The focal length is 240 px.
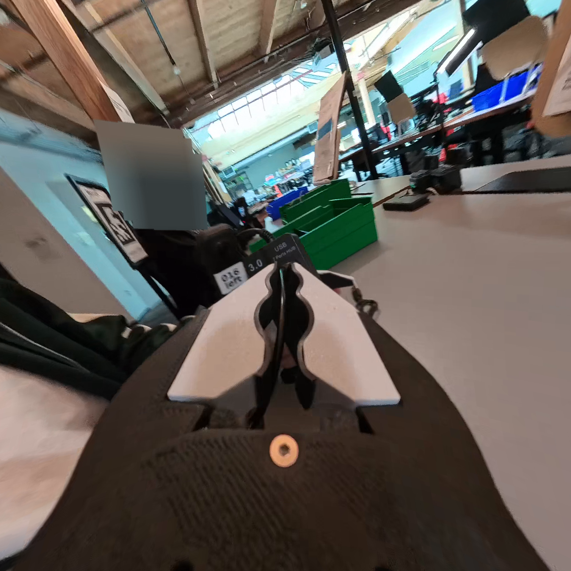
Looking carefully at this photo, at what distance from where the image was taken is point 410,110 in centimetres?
230.2

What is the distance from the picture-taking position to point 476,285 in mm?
312

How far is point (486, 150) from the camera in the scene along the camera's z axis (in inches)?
84.44

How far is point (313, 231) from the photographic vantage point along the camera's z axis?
0.510 metres

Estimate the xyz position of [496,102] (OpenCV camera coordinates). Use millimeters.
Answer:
(1448, -1252, 1641)

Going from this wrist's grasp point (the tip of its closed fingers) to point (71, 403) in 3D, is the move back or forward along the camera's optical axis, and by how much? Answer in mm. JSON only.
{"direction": "forward", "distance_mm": 88}

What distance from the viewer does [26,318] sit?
0.262 m

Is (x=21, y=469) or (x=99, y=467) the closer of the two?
(x=99, y=467)

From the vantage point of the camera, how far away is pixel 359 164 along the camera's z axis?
418.4cm

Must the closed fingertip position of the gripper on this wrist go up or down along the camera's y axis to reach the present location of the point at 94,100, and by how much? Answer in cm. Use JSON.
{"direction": "up", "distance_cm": 113.5}

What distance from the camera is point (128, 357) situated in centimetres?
37.1

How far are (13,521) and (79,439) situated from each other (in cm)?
7.8

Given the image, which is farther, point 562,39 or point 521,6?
point 521,6

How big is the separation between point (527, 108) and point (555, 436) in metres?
2.184

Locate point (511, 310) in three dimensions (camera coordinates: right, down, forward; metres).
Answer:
(0.243, 0.026, 0.258)

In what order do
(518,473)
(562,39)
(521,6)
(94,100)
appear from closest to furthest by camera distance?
1. (518,473)
2. (562,39)
3. (521,6)
4. (94,100)

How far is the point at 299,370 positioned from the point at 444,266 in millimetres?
391

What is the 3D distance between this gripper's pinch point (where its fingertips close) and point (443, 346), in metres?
0.216

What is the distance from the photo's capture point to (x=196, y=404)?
0.062m

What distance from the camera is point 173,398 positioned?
6.4 centimetres

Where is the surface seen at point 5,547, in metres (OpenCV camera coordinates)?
(-0.162, 0.152, 0.139)

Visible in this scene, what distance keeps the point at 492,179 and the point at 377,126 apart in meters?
5.142

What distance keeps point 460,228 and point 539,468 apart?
1.337 feet

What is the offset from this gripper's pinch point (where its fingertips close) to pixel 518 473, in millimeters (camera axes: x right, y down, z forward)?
(151, 136, 3)

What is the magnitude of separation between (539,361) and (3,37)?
487.6 cm

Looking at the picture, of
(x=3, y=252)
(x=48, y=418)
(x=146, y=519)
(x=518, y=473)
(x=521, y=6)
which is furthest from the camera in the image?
(x=3, y=252)

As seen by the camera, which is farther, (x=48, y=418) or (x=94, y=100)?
(x=94, y=100)
